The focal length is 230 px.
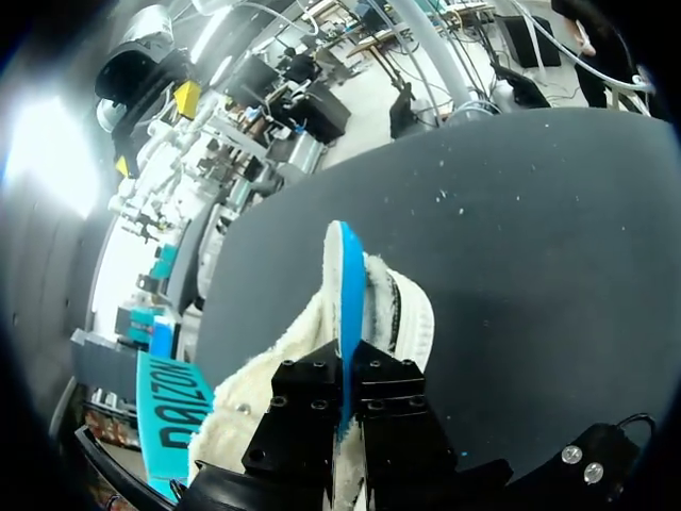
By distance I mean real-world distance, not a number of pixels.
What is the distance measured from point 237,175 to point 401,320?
3.77 meters

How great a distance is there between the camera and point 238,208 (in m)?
2.81

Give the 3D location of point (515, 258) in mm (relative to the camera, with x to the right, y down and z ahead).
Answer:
(112, -2, 120)

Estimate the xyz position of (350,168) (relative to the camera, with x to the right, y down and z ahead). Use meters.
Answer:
(0.005, -0.123, 0.279)

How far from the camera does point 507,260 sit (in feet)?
0.41

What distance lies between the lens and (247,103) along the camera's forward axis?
5.377 feet

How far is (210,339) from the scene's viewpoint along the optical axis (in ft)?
1.30

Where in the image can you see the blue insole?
(347, 282)

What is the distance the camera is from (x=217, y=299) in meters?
0.43

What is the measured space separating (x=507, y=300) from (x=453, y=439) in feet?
0.32

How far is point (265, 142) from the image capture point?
2.25 metres

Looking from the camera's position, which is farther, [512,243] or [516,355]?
[512,243]

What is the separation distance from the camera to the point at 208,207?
43.97 inches

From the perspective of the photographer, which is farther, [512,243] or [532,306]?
[512,243]

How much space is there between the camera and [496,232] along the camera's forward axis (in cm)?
13.4

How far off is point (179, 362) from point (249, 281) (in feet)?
1.01

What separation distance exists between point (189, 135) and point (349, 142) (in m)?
1.34

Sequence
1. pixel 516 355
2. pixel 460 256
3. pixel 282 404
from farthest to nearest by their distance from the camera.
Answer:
1. pixel 460 256
2. pixel 516 355
3. pixel 282 404
